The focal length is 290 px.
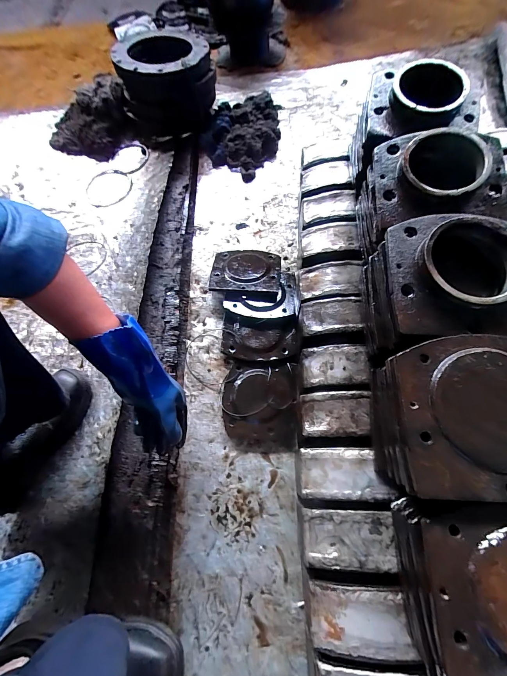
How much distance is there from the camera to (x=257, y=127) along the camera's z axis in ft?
3.22

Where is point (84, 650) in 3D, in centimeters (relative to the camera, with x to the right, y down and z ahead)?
(-16.7, 30.7, 29.0)

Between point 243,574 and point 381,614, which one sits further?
point 243,574

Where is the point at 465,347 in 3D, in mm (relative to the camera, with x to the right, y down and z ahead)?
(212, 9, 294)

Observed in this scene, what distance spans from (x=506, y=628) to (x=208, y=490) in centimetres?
40.9

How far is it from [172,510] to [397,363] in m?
0.46

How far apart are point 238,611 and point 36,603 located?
0.32 metres

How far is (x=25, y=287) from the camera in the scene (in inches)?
13.06

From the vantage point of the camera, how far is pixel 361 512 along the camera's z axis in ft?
1.16

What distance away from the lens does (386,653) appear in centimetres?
30.6

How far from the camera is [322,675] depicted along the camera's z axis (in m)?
0.31

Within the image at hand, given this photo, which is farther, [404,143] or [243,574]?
[243,574]

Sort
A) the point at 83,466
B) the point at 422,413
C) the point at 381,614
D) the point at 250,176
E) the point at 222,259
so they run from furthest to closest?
1. the point at 250,176
2. the point at 222,259
3. the point at 83,466
4. the point at 381,614
5. the point at 422,413

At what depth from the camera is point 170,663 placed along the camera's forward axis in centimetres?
39.3

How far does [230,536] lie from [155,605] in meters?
0.15

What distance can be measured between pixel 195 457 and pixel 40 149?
4.079 ft

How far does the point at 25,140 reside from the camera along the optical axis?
3.649 feet

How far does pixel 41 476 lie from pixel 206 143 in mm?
1048

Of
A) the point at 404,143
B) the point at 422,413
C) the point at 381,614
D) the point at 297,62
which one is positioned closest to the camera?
the point at 422,413

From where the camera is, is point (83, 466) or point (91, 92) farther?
point (91, 92)

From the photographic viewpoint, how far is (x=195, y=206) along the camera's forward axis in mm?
865

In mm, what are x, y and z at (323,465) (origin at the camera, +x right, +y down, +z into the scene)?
(91, 167, 385)

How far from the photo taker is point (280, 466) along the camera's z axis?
1.788 ft
